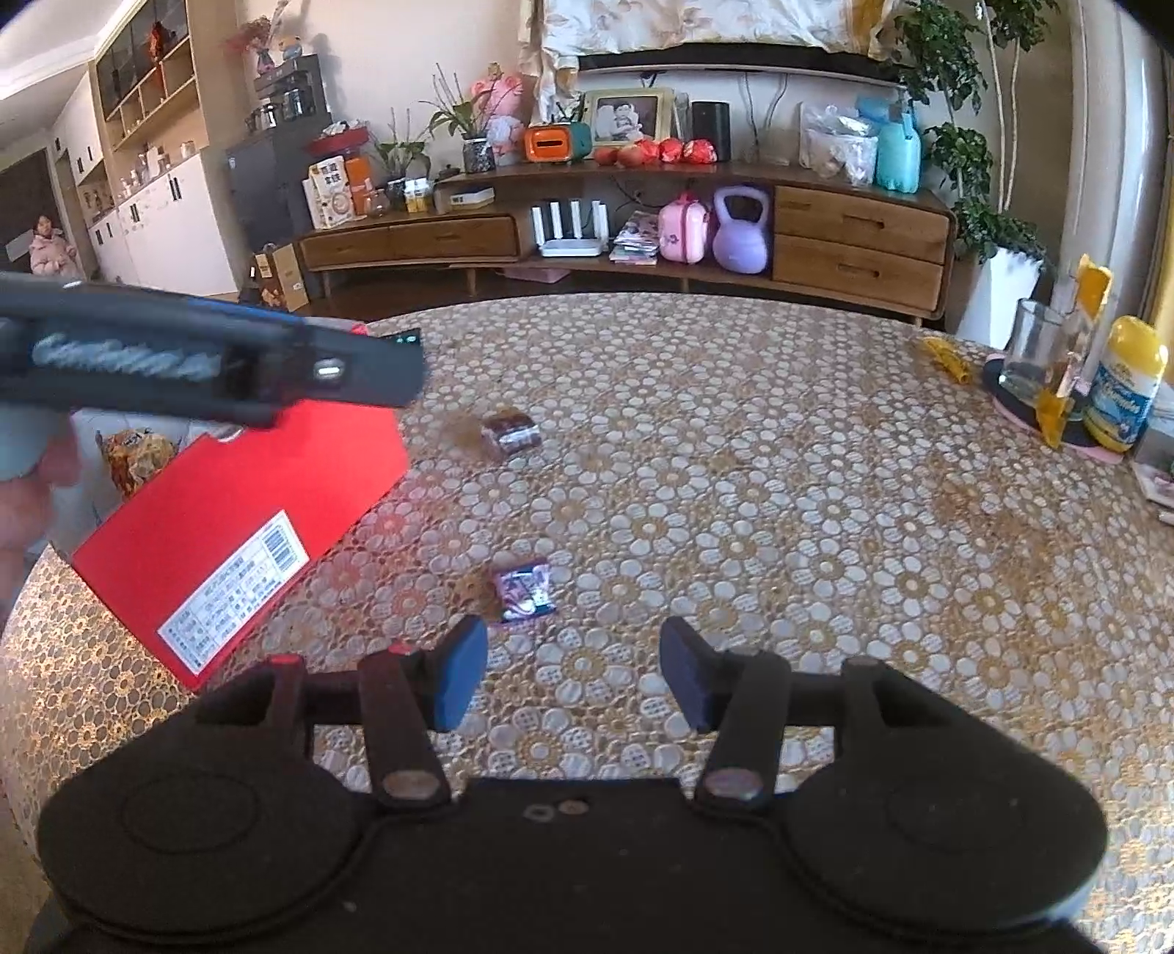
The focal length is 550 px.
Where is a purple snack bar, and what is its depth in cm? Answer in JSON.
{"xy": [523, 588], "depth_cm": 25.6}
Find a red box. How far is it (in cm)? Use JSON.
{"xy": [173, 568], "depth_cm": 21.1}
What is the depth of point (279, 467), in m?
0.261
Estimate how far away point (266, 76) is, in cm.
172.6
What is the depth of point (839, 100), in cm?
122.8
